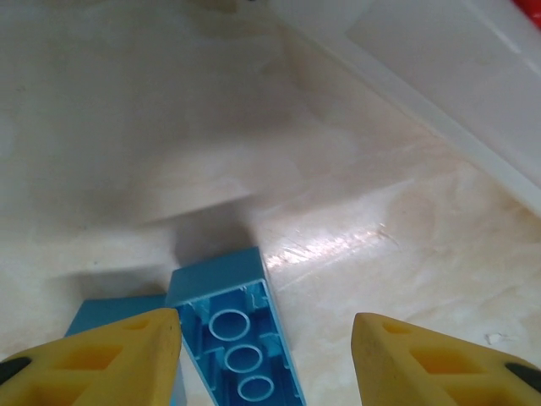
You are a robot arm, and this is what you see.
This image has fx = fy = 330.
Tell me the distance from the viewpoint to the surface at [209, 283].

It's about 0.103 metres away.

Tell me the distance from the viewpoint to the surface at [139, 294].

It's about 0.124 metres away.

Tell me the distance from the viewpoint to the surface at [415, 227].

It's about 0.127 metres away.

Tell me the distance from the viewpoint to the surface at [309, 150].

It's about 0.110 metres away.

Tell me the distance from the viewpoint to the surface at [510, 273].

It's about 0.143 metres away.

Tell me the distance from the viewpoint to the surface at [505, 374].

It's about 0.060 metres away.

